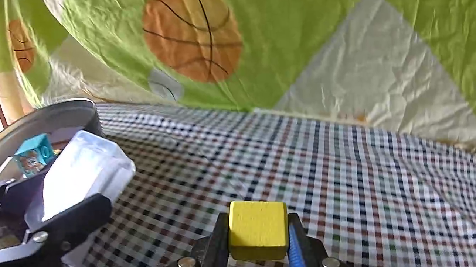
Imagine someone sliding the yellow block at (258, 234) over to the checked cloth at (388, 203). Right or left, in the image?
right
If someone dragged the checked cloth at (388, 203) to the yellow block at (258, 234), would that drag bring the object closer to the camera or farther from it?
closer
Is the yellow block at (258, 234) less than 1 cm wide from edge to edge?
No.
